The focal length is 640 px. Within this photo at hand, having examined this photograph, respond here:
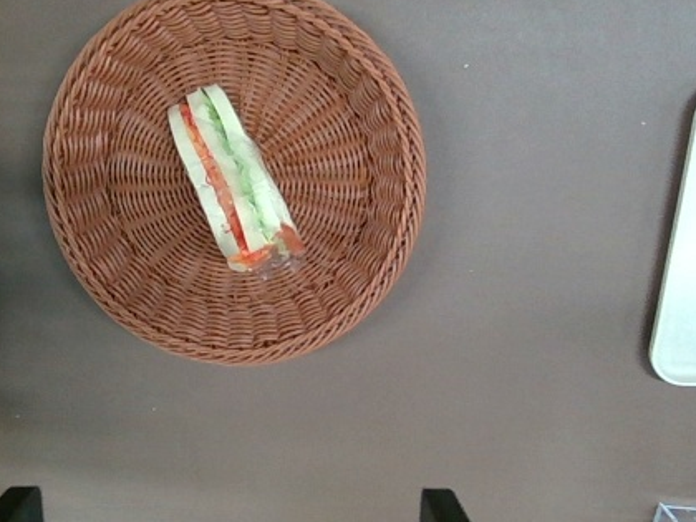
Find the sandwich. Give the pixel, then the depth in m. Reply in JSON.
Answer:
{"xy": [234, 181], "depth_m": 0.444}

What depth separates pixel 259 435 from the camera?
1.988 ft

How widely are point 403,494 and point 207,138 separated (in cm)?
39.2

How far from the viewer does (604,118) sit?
0.542 m

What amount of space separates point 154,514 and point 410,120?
1.499ft

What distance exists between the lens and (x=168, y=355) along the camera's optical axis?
57.9 centimetres

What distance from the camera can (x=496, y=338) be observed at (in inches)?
23.22

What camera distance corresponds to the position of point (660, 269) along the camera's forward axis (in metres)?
0.579

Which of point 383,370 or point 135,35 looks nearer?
point 135,35

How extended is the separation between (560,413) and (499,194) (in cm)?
21.8

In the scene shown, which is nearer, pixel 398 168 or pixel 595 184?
pixel 398 168

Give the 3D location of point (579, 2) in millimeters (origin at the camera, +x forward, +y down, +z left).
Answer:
(517, -196, -174)

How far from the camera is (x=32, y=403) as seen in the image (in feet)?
1.924

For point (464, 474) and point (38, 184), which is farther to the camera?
point (464, 474)

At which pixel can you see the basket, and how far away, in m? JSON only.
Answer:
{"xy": [105, 242], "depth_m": 0.520}

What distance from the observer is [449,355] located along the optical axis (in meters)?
0.593

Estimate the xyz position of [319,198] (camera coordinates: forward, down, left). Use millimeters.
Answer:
(531, -51, 25)

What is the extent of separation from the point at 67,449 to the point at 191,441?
12.6 centimetres

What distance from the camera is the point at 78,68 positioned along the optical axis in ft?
1.515
